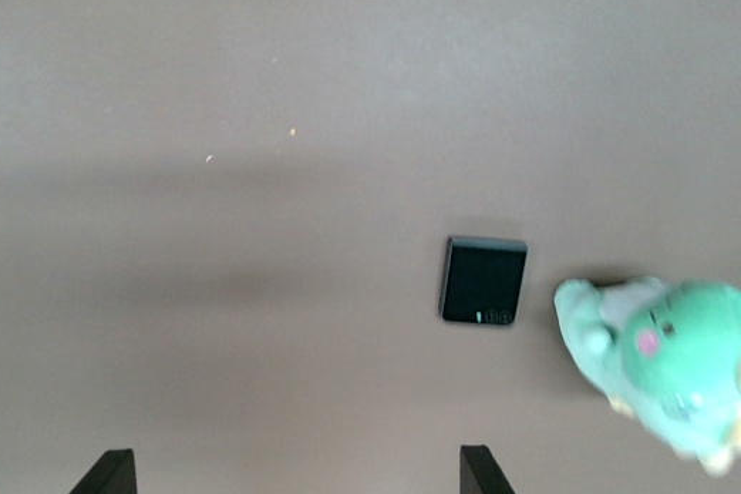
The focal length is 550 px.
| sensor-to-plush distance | 0.373 metres. |
